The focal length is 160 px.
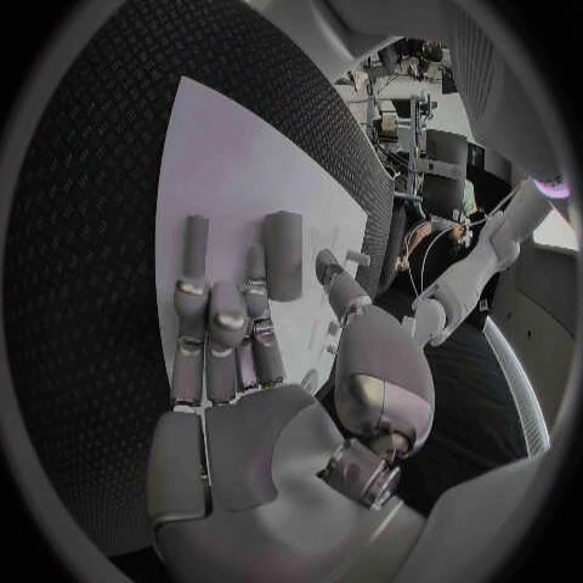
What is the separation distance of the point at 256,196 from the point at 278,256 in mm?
48

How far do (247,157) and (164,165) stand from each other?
65 millimetres

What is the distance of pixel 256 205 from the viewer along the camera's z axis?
13.4 cm

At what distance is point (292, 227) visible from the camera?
0.130 m

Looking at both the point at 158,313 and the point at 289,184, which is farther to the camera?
the point at 289,184

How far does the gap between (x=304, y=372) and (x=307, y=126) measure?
317 mm

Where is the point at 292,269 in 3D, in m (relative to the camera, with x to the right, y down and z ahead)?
(0.004, -0.015, 0.138)

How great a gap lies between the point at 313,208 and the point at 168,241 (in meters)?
0.162

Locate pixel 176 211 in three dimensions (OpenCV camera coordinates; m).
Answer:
(-0.074, -0.042, 0.088)

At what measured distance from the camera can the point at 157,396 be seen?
105mm

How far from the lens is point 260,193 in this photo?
0.437 ft

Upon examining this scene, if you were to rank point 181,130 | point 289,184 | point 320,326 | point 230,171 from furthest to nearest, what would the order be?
point 320,326 → point 289,184 → point 230,171 → point 181,130

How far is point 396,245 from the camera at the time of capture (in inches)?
46.66

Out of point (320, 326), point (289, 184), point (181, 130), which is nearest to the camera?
point (181, 130)

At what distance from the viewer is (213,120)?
85 millimetres

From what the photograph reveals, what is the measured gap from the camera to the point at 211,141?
0.090 meters

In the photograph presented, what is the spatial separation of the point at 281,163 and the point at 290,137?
2.8 cm

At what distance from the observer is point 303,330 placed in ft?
0.819

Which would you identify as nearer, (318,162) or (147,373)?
(147,373)

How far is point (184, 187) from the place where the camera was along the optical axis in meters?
0.087

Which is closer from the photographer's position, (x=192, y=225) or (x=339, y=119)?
(x=192, y=225)

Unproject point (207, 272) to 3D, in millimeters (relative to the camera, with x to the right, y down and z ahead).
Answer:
(-62, -11, 115)

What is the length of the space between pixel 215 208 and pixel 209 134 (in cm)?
4.5
